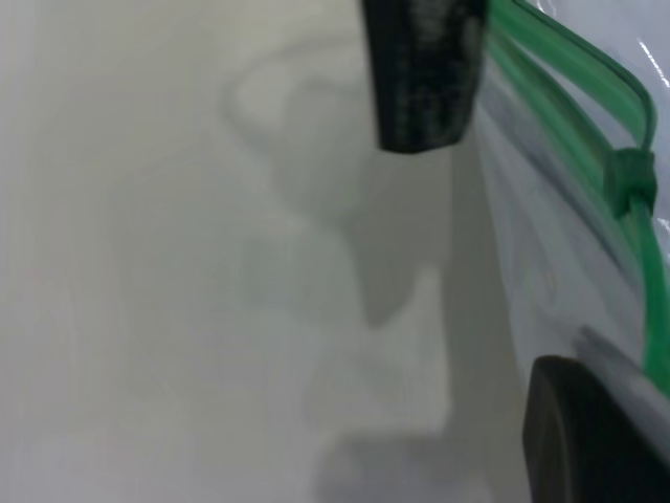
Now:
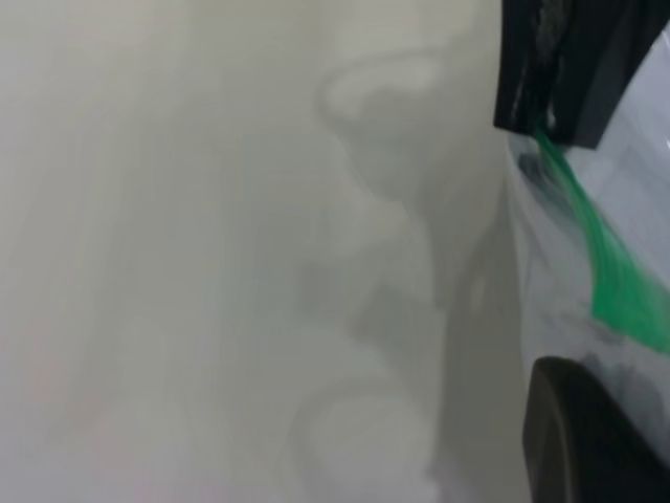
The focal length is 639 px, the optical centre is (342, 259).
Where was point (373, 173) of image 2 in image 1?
[256, 135]
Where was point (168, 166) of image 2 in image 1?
[9, 149]
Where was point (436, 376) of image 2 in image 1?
[347, 371]
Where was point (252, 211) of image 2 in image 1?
[116, 195]
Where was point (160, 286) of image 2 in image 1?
[11, 299]
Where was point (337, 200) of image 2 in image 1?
[217, 172]
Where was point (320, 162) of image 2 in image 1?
[193, 128]
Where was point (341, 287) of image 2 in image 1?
[230, 277]
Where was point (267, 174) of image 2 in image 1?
[130, 148]
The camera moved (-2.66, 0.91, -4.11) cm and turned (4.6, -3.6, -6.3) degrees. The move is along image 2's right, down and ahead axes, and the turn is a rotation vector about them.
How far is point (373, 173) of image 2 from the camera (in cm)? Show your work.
Match in image 1: (256, 135)
Lens distortion: small
Corrected for the turn = (256, 135) rotated by (-4.6, 3.6, 6.3) degrees = (308, 182)
Shift in x = 308 - 373 = -65 px
Pixels from centre = 308 - 342 = -34 px
Depth = (focal length · move right - pixels from centre · move ahead) / shift = (639 · (-2.66) - (-34) · (-4.11)) / (-65) = (-1699.74 - 139.74) / (-65) = -1839.48 / (-65) = 28.3 cm
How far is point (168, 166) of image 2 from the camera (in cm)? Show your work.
Match in image 1: (9, 149)
Lens distortion: small
Corrected for the turn = (9, 149) rotated by (-4.6, 3.6, 6.3) degrees = (73, 171)
Shift in x = 73 - 168 = -95 px
Pixels from centre = 73 - 342 = -269 px
Depth = (focal length · move right - pixels from centre · move ahead) / shift = (639 · (-2.66) - (-269) · (-4.11)) / (-95) = (-1699.74 - 1105.59) / (-95) = -2805.33 / (-95) = 29.5 cm
